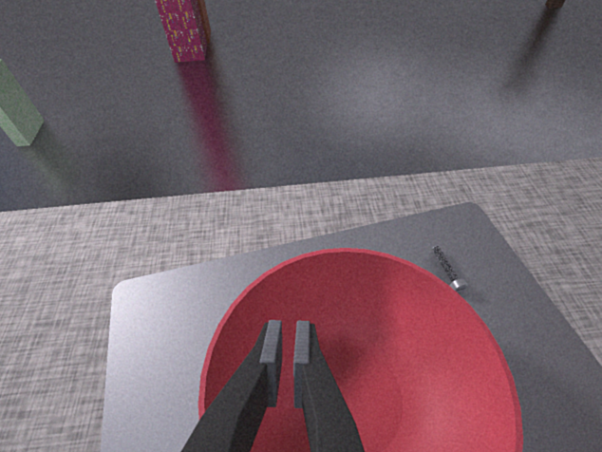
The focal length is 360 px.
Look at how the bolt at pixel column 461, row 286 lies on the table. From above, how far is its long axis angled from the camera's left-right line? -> 75 deg
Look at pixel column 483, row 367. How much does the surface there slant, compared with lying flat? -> 64 deg
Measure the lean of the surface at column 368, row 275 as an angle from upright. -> 29 deg
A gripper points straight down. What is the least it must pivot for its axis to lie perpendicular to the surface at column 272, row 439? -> 37 deg
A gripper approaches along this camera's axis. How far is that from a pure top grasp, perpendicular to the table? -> 38 deg
